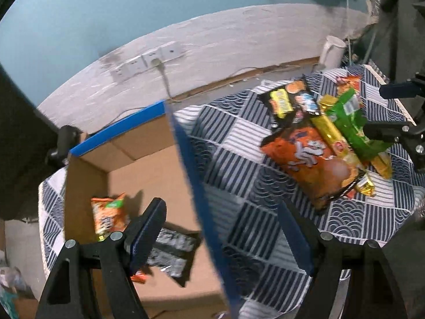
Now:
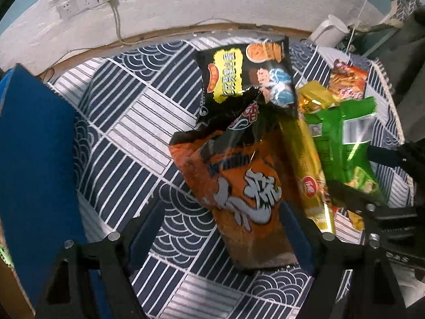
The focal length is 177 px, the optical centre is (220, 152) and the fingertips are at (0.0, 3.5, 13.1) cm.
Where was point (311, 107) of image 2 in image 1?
[327, 108]
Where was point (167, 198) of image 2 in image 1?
[266, 173]
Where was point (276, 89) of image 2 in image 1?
[307, 104]
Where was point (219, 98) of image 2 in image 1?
[281, 115]
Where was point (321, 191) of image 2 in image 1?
[346, 147]
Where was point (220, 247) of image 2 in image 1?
[303, 197]
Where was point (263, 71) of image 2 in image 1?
[298, 96]
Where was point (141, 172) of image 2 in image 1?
[249, 162]
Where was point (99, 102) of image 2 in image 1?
[209, 129]
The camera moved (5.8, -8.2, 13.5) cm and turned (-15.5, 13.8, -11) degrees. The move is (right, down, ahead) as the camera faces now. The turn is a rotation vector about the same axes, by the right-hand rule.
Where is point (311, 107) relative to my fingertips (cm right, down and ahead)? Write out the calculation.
Match in image 1: (327, 108)
Lens distortion: significant, but it mostly cancels in the depth
Corrected for the turn = (327, 108) rotated by (15.5, -13.8, 11) degrees = (292, 79)
Disparity in y = 79 - 107 = -28 px
Pixels from centre = 79 - 152 = -73 px
Depth = (focal length * move down - pixels from centre * move ahead) / disparity = (177 * (-8.2) - (-73) * 13.5) / (-28) = (-1451.4 - (-985.5)) / (-28) = -465.9 / (-28) = 16.6 cm
Right of the camera ~ 9.6 cm
Down from the camera ~ -4.8 cm
Offset = (right, down, depth) - fingertips = (9.6, -4.8, 16.6) - (0.0, 3.5, 13.1) = (9.6, -8.3, 3.5) cm
Between the fingers? no
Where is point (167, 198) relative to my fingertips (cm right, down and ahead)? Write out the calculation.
Match in image 1: (266, 173)
Lens distortion: small
Corrected for the turn = (266, 173) rotated by (15.5, -13.8, 11) degrees = (222, 129)
Disparity in y = 129 - 198 = -69 px
Pixels from centre = 129 - 152 = -23 px
Depth = (focal length * move down - pixels from centre * move ahead) / disparity = (177 * (-8.2) - (-23) * 13.5) / (-69) = (-1451.4 - (-310.5)) / (-69) = -1140.9 / (-69) = 16.5 cm
Right of the camera ~ -5.3 cm
Down from the camera ~ 4.5 cm
Offset = (right, down, depth) - fingertips = (-5.3, 4.5, 16.5) - (0.0, 3.5, 13.1) = (-5.3, 1.0, 3.4) cm
Between the fingers? no
